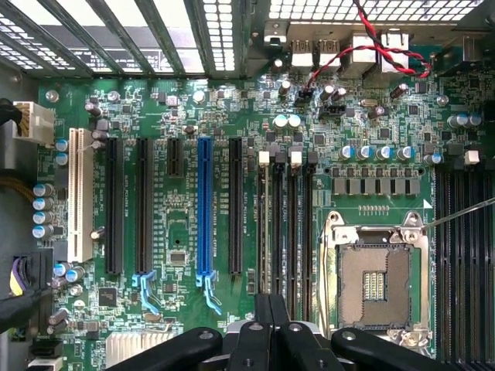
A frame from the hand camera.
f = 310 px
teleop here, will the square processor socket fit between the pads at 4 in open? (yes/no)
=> yes
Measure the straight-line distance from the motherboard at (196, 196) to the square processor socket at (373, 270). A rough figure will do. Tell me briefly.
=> I'd say 5 in.
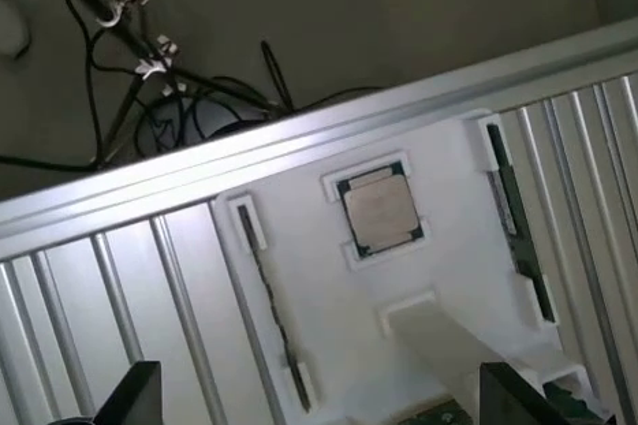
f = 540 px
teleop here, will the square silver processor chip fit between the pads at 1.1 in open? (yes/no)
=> no
